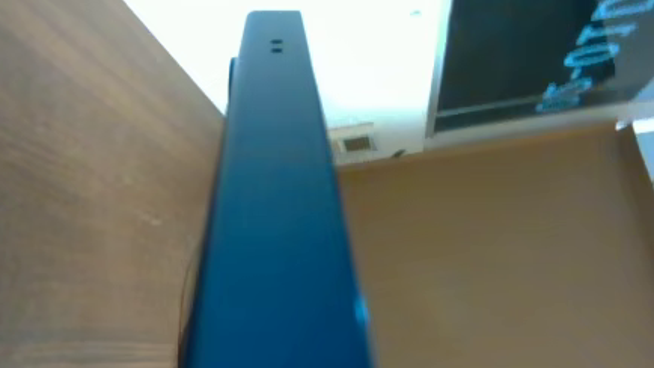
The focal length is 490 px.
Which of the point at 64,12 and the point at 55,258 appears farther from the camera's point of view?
the point at 64,12

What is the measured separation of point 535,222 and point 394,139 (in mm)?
353

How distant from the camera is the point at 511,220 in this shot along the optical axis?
1.11 metres

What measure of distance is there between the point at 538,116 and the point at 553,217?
0.23 metres

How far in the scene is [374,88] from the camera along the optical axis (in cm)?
84.5

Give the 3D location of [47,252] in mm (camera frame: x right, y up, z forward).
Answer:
(-217, -53, 357)

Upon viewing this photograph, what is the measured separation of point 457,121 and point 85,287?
0.92m

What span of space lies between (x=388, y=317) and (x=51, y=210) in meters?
0.84

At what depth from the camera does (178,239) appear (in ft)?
1.96

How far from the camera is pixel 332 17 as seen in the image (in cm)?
64.2

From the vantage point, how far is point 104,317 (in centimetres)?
42.0

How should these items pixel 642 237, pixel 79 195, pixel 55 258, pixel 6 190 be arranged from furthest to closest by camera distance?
pixel 642 237 → pixel 79 195 → pixel 55 258 → pixel 6 190

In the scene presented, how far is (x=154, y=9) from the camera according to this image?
22.71 inches

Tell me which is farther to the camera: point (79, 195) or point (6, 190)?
point (79, 195)

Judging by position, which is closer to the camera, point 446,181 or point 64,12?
point 64,12

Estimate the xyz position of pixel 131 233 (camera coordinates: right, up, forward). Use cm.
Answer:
(-20.1, -5.0, 48.6)

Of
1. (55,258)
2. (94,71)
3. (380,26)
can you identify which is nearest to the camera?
(55,258)

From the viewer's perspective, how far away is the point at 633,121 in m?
1.13

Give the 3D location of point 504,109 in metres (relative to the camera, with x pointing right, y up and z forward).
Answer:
(0.381, 0.162, 1.108)

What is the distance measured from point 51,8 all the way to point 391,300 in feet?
2.91

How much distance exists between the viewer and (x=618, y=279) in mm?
1035

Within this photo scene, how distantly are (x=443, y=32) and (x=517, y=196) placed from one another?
1.593ft

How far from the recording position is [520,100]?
107.6 centimetres
